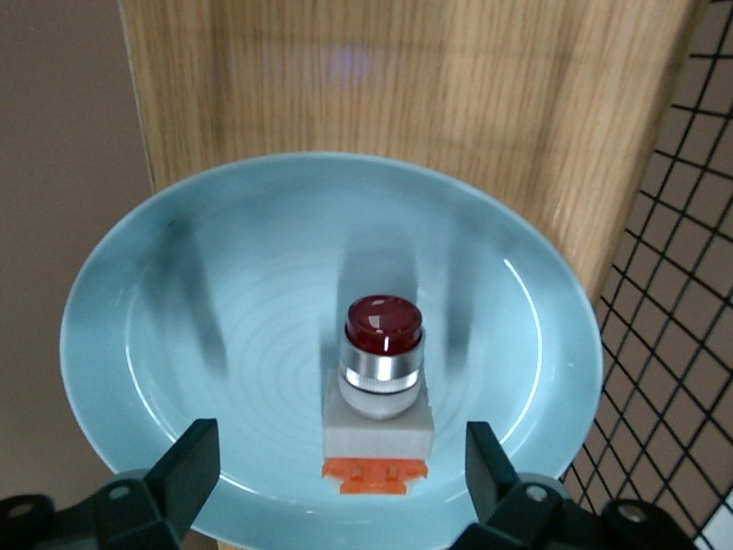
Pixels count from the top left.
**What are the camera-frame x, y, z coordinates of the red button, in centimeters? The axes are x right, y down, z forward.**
(0.4, 1.4, 14.0)

